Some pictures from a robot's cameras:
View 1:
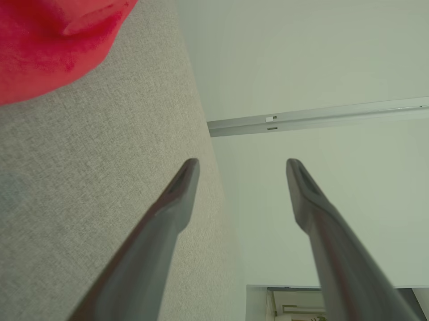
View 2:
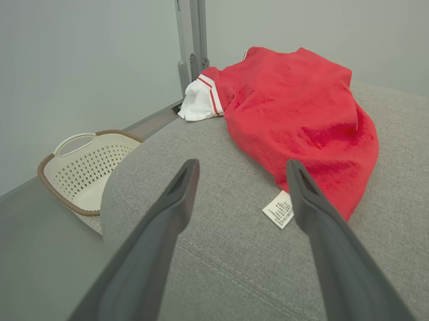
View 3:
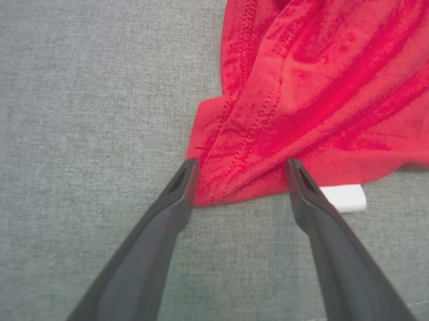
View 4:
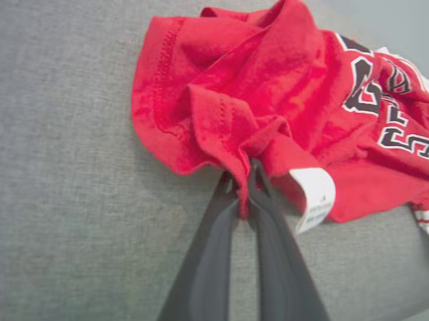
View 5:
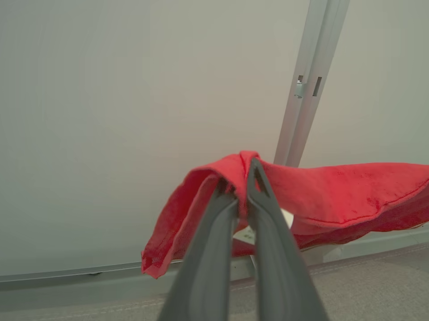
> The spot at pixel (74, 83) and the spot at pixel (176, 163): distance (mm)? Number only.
164
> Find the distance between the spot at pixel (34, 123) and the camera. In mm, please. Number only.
257
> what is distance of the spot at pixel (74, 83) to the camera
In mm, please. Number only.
246
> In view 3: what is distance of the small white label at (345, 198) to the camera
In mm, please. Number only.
97
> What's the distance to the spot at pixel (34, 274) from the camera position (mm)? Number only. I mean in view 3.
91
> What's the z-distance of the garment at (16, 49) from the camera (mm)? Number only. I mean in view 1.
110
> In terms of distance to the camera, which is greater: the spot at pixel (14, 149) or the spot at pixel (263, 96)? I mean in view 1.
spot at pixel (263, 96)
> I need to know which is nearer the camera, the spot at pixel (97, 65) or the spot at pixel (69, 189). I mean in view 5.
spot at pixel (97, 65)
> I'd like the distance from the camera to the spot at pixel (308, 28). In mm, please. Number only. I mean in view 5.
286
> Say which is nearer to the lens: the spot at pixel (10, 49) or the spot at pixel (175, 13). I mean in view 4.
spot at pixel (10, 49)
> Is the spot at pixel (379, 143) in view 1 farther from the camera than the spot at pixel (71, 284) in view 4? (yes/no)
yes
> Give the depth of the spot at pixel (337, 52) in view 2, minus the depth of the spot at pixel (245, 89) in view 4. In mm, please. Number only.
482
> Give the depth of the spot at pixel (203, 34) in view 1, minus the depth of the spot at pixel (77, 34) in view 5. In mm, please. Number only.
347
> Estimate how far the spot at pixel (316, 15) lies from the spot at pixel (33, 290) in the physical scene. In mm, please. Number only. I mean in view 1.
647
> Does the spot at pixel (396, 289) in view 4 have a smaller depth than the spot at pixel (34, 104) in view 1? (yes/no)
no
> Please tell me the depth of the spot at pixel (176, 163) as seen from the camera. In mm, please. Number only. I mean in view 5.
348
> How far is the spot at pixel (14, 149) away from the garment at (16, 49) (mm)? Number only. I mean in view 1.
50
